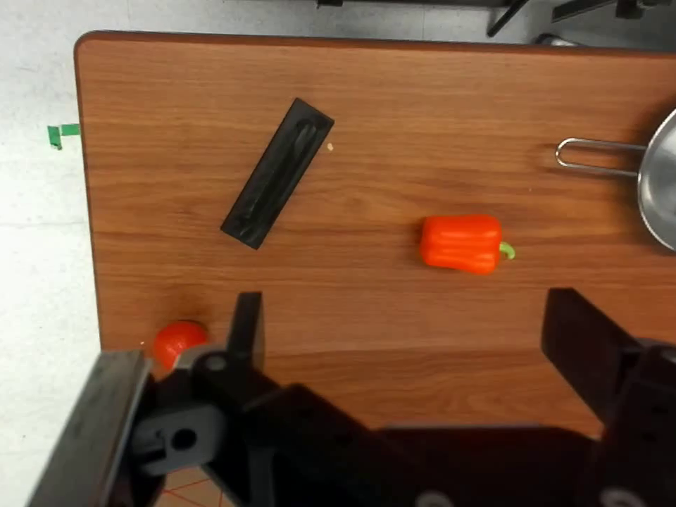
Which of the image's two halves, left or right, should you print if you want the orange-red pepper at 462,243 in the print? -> right
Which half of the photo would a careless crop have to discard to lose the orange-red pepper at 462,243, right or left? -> right
